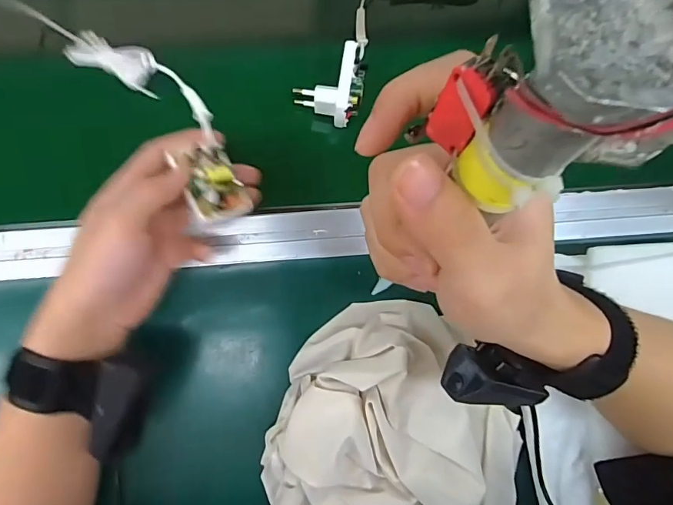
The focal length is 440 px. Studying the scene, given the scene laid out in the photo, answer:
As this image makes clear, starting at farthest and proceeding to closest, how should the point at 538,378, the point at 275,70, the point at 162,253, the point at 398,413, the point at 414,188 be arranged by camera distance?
the point at 275,70 → the point at 398,413 → the point at 162,253 → the point at 538,378 → the point at 414,188

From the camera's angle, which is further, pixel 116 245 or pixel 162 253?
pixel 162 253

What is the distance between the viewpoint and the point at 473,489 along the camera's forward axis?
13.11 inches

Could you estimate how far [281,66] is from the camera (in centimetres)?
50.4

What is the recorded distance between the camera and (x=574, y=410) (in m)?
0.35

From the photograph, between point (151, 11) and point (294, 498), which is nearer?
point (294, 498)

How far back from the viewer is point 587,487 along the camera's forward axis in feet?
1.11

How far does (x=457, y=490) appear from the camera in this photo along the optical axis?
331mm

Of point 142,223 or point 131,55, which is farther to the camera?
point 131,55

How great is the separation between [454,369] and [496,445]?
5.26 inches

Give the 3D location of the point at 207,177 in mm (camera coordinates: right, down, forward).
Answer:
(-87, -50, 292)

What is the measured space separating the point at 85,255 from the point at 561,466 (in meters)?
0.38

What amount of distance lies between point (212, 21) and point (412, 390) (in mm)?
418

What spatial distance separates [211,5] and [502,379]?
1.472 feet

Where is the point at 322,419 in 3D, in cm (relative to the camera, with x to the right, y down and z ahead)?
(-1.1, 12.0, 30.9)

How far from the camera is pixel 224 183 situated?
0.985 ft

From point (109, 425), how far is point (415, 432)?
21.8cm

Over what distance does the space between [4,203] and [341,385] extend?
0.42 m

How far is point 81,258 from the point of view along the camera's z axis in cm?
25.4

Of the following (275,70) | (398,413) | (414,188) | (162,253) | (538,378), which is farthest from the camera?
(275,70)

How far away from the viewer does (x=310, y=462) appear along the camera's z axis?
0.994ft

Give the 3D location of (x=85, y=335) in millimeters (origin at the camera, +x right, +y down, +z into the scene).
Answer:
(-159, 52, 265)

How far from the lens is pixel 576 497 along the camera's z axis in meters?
0.34
